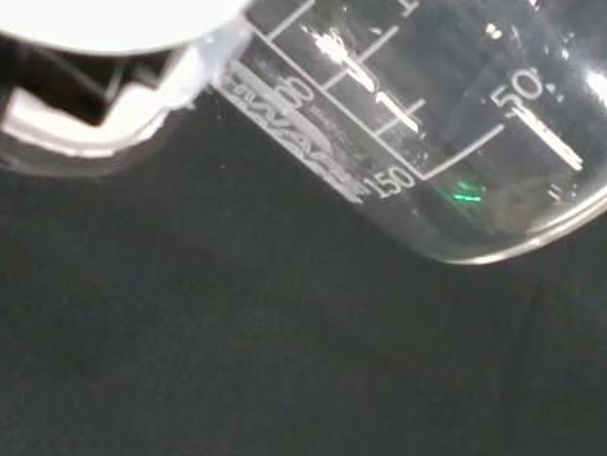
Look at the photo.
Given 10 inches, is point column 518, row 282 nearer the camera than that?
no
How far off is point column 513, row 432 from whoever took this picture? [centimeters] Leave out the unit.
38
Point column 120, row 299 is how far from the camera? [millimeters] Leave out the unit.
280
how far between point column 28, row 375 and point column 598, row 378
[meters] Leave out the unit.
0.25
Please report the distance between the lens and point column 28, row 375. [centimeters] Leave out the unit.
26
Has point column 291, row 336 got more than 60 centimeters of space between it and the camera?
no
